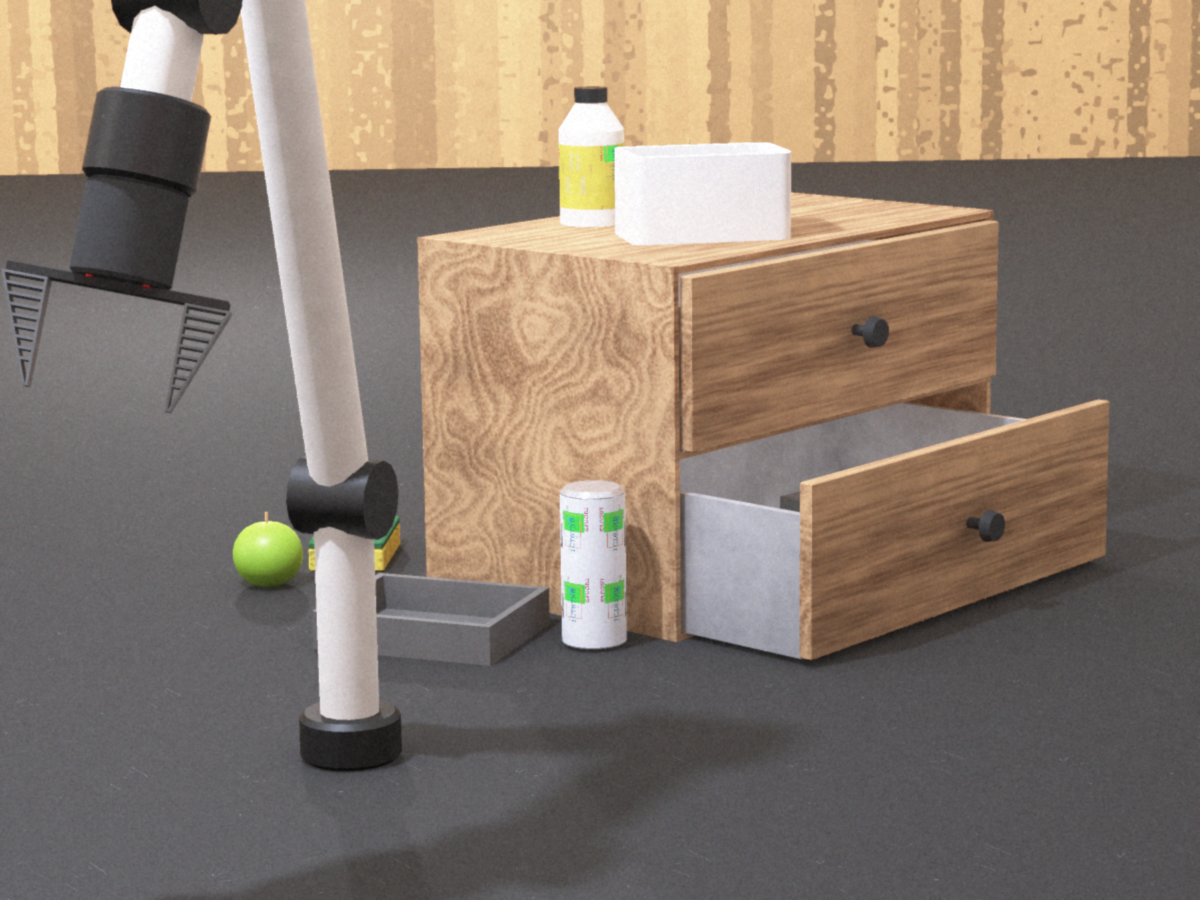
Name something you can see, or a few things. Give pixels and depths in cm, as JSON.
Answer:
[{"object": "tray", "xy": [456, 605], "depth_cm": 236.6}, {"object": "bottle", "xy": [589, 160], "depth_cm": 246.5}]

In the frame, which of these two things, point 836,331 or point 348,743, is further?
point 836,331

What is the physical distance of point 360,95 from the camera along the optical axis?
582.8 cm

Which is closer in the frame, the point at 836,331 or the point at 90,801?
the point at 90,801

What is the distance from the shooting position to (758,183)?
2363 mm

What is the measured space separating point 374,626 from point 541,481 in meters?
0.413

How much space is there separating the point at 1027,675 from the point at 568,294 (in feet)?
1.613

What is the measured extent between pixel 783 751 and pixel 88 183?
678 millimetres

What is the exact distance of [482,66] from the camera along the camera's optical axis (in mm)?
5822

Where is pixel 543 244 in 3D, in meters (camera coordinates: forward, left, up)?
(2.367, 0.048, 0.176)

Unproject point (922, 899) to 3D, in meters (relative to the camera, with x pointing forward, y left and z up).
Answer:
(1.716, -0.200, -0.279)

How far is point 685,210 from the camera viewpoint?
235.5 cm

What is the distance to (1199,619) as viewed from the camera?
7.659 ft

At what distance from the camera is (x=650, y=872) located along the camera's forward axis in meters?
1.768

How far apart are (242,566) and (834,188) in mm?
3113

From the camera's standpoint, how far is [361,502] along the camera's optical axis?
6.325 ft

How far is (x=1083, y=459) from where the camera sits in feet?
8.107
